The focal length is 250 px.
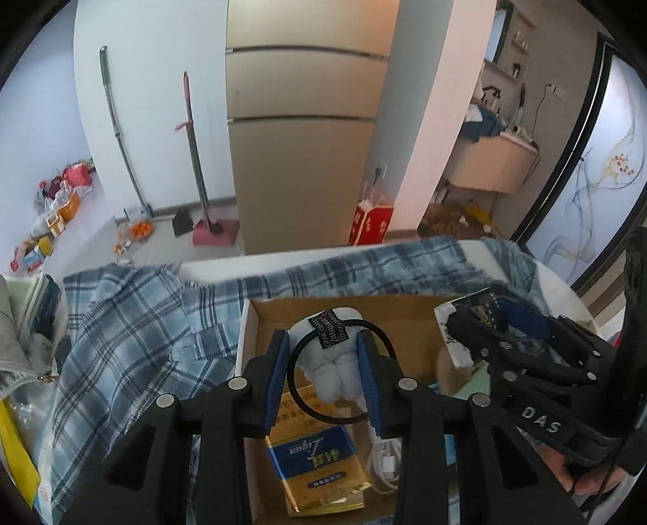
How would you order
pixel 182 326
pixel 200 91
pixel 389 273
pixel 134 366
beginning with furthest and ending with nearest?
pixel 200 91, pixel 389 273, pixel 182 326, pixel 134 366

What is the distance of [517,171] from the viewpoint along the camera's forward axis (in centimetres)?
114.4

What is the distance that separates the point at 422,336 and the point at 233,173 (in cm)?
83.1

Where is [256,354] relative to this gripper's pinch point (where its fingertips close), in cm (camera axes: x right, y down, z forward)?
(-5.8, 3.8, 7.6)

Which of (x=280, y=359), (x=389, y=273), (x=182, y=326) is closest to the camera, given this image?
(x=280, y=359)

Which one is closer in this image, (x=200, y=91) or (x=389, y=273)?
(x=389, y=273)

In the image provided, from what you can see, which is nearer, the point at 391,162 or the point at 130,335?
the point at 130,335

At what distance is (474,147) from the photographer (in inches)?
38.22

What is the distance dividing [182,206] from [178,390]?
152.0cm

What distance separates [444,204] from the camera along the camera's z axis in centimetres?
177.6

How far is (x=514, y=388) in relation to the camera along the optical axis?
0.075 m

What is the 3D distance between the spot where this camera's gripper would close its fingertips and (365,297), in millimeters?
92

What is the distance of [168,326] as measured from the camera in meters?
0.211

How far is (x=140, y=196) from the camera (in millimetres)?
1184

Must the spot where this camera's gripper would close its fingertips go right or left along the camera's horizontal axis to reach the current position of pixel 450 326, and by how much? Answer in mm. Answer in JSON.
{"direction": "right", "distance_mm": 85}

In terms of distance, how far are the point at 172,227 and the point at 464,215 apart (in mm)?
2107

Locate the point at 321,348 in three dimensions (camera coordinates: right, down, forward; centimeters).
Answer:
(-0.1, 3.6, 11.4)

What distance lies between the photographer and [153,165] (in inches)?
42.56

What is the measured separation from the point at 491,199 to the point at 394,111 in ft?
4.339

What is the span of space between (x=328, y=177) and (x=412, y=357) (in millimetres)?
836

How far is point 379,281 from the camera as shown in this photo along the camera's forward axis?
0.915 feet

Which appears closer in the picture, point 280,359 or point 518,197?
point 280,359

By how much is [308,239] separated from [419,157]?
66.5 centimetres

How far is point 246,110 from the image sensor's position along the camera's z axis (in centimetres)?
63.8

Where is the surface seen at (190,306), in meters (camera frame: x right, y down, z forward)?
(-0.135, 0.035, 0.226)

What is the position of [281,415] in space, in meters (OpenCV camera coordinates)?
(-0.028, 0.095, 0.143)

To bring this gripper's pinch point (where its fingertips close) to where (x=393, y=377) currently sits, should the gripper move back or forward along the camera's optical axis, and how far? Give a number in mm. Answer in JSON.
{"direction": "back", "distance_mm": 48}
